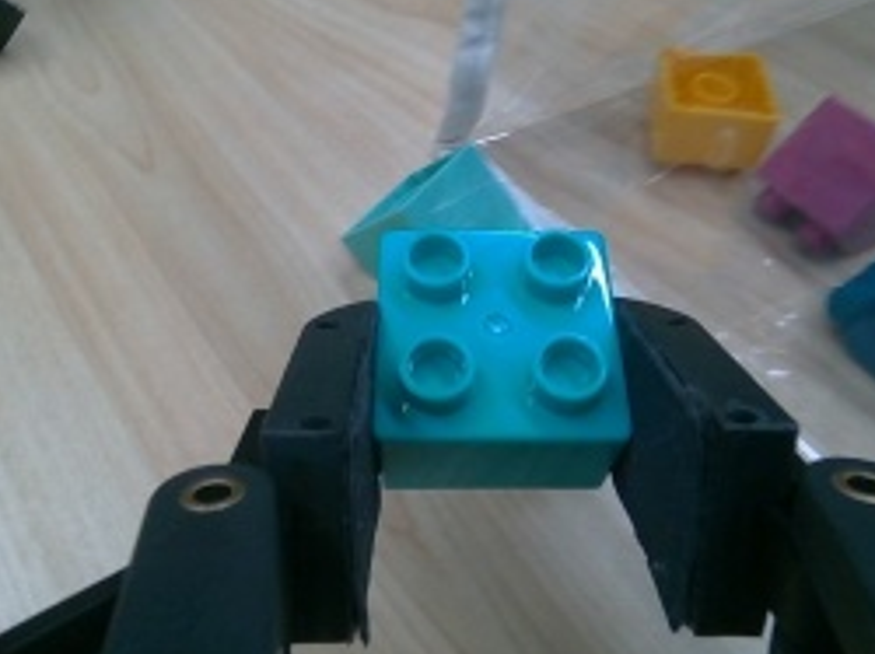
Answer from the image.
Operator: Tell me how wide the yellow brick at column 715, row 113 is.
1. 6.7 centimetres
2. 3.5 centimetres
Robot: 2. 3.5 centimetres
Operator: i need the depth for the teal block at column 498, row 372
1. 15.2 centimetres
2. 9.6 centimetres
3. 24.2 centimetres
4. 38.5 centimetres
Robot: 2. 9.6 centimetres
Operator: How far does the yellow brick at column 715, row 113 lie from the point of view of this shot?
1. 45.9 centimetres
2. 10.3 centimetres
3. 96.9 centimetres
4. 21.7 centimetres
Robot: 4. 21.7 centimetres
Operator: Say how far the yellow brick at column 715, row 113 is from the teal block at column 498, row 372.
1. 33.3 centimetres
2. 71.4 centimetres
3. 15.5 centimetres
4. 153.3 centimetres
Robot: 3. 15.5 centimetres
